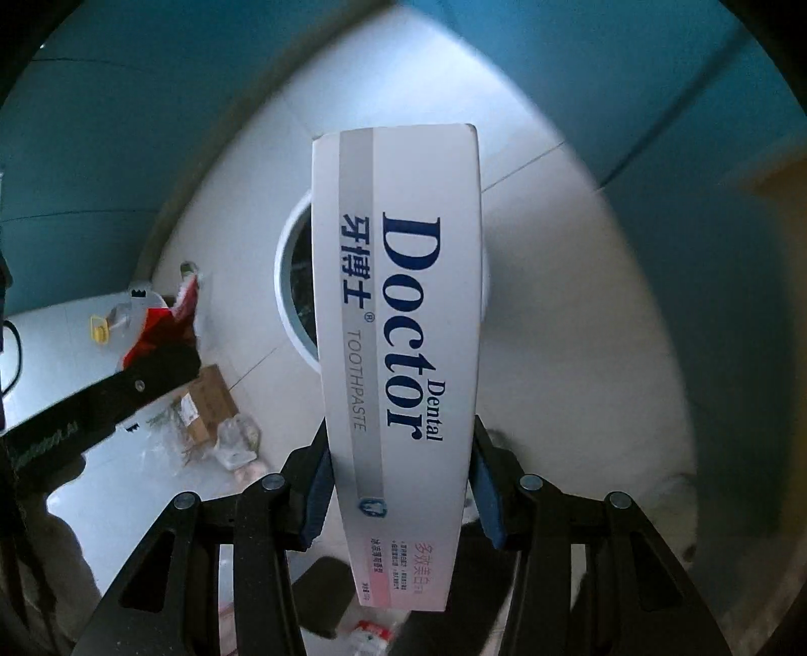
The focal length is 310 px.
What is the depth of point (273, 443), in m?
0.748
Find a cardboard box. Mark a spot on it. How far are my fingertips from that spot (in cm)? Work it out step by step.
Where the fingertips would meet: pixel (406, 425), depth ≈ 12.9 cm
Cardboard box: pixel (396, 217), depth ≈ 7.2 cm
Ahead = object depth − fingertip depth = 7.2 − 12.9 = -5.7 cm
Right of the fingertips ≈ -0.3 cm
Down from the fingertips ≈ -6.6 cm
Straight-line distance = √(ahead² + right² + down²) = √((-5.7)² + (-0.3)² + (-6.6)²) = 8.7 cm
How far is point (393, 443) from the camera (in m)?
0.083
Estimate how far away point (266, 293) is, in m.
0.636
